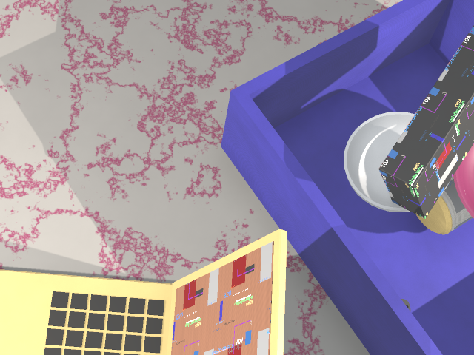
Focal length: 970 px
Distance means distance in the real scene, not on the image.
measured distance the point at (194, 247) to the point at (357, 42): 27.4 cm
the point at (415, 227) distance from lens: 103.9 cm
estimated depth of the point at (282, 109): 104.1 cm
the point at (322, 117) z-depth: 108.7 cm
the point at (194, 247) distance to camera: 100.8 cm
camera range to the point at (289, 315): 98.6 cm
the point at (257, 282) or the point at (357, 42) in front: the point at (257, 282)
